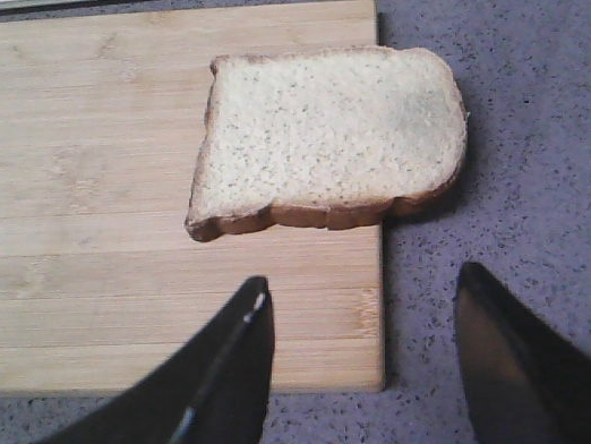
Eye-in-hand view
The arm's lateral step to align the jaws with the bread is 1.6 cm to the left.
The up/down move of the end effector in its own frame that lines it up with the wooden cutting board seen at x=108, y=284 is 8.0 cm down.
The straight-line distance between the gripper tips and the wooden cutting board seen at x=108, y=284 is 19.7 cm.
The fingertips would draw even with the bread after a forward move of 17.1 cm.
